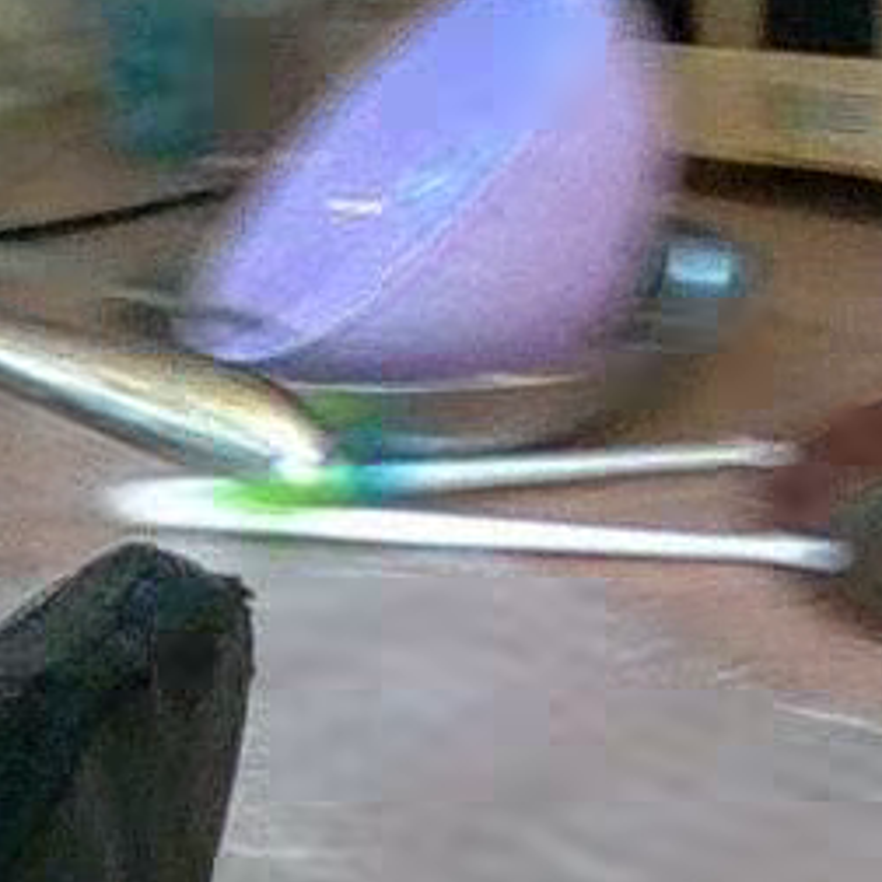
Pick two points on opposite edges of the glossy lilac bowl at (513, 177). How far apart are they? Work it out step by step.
Actual size ≈ 11.9 cm
Endpoints: (296, 380), (652, 48)
Size in pixels = √((652 − 296)² + (380 − 48)²) = 487 px
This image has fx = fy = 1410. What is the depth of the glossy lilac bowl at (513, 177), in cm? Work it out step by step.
Distance from the camera = focal length × actual size ÷ size in pixels = 1410 × 11.9 ÷ 487 = 34.5 cm
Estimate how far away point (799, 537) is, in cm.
33.7
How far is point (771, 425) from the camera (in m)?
0.372
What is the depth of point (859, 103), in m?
0.521
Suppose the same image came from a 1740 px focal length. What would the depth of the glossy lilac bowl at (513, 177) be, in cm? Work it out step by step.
Distance from the camera = focal length × actual size ÷ size in pixels = 1740 × 11.9 ÷ 487 = 42.5 cm
